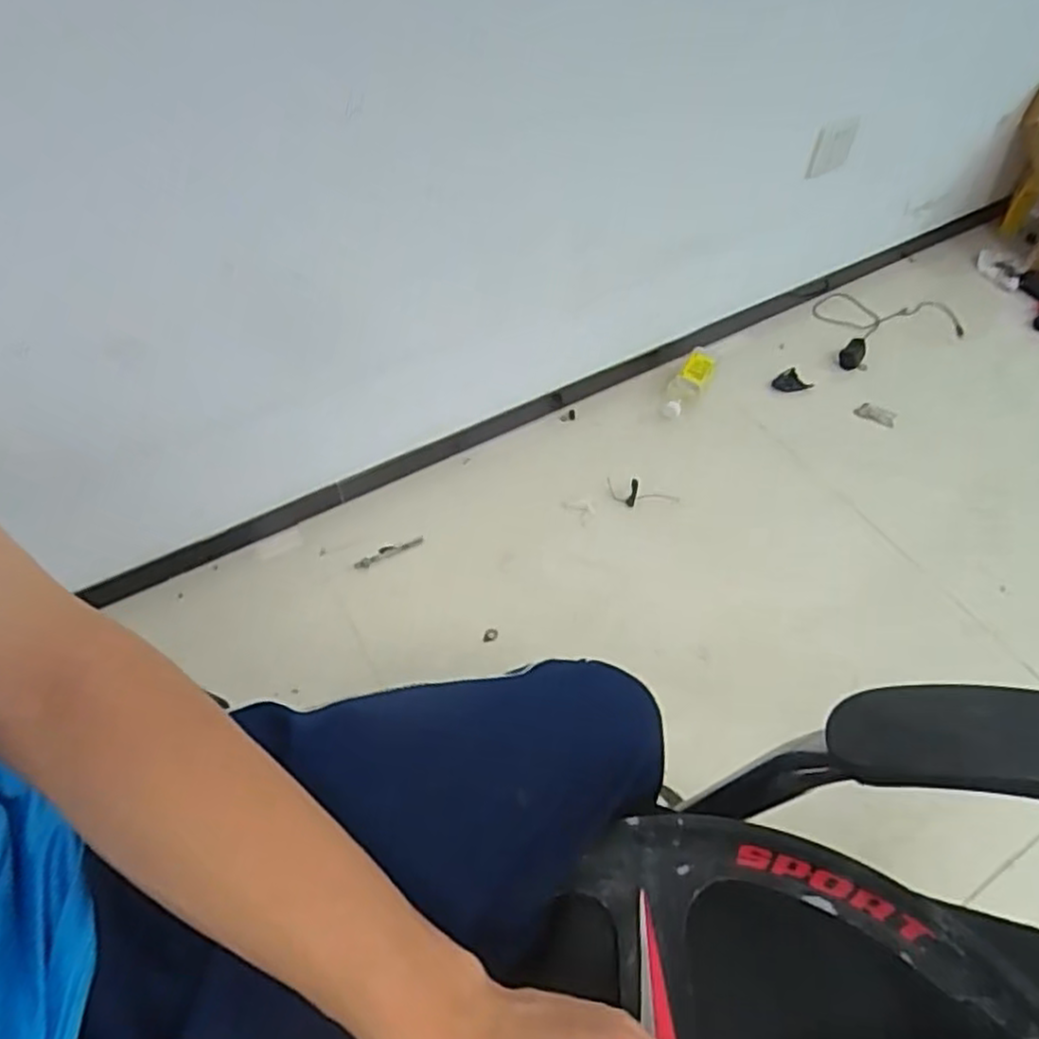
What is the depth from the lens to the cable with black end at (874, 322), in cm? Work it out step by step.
Edges: (837, 364), (963, 325)
Physical size across the view ~ 27.1 cm
Size in pixels = sqrt((963 - 837)**2 + (364 - 325)**2) = 132 px
Focal length ~ 720 px
Distance from the camera = focal length * physical size / size in pixels = 720 * 27.1 / 132 = 147.8 cm
